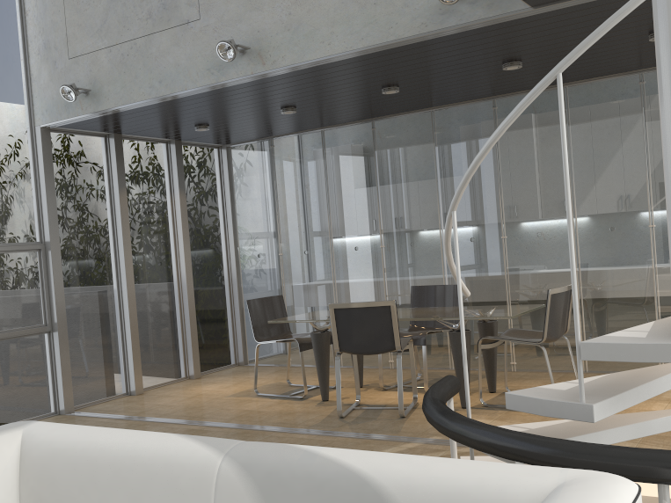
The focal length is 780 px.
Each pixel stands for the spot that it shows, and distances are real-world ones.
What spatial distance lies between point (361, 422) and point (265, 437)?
0.78m

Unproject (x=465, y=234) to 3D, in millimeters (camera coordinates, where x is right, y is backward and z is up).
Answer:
(1309, -7961, 172)

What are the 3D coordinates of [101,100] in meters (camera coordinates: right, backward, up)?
(-2.02, -6.66, 1.30)

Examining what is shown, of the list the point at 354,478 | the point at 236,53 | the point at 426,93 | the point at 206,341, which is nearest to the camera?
the point at 354,478

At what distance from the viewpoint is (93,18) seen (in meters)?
6.66

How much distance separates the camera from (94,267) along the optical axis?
25.2 ft

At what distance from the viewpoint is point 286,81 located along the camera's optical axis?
6160 millimetres

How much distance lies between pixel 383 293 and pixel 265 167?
2.10m

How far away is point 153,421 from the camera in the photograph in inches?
257

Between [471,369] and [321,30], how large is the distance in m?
3.99

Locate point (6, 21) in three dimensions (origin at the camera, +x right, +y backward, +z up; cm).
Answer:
(-299, -699, 209)

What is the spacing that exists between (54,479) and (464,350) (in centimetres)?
169

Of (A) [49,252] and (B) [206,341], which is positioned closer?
(A) [49,252]

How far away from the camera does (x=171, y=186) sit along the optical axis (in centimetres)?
871

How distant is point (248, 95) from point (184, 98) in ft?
1.77

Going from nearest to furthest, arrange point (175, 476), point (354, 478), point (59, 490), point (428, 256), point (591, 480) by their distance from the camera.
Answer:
1. point (591, 480)
2. point (354, 478)
3. point (175, 476)
4. point (59, 490)
5. point (428, 256)

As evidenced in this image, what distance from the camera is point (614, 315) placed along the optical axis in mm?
7270

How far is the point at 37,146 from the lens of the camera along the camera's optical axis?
23.4 ft

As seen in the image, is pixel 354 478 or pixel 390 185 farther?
pixel 390 185

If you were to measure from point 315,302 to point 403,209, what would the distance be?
1.52 metres

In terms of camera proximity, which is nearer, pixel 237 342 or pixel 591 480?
pixel 591 480

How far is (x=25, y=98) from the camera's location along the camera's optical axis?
710cm

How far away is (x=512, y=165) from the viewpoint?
25.2ft
